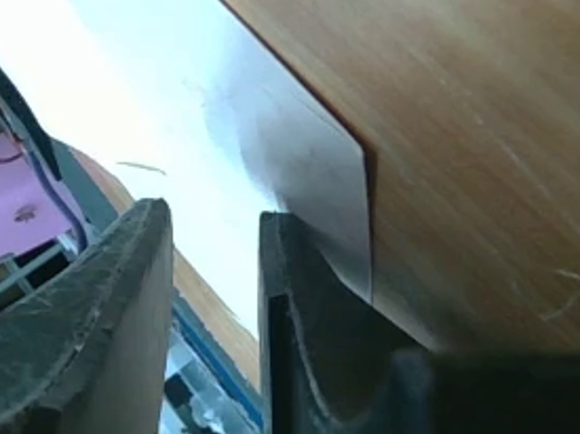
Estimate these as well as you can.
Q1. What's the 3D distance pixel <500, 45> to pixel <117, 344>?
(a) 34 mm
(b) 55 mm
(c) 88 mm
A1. (b)

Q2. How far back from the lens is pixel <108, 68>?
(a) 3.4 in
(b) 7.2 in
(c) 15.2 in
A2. (b)

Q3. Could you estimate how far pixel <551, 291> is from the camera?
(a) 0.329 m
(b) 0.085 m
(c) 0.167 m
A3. (b)

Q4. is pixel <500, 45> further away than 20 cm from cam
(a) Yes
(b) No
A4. (b)

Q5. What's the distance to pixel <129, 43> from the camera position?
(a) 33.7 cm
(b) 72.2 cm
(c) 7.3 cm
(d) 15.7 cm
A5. (d)

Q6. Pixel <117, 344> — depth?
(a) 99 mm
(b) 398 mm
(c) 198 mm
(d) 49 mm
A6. (a)

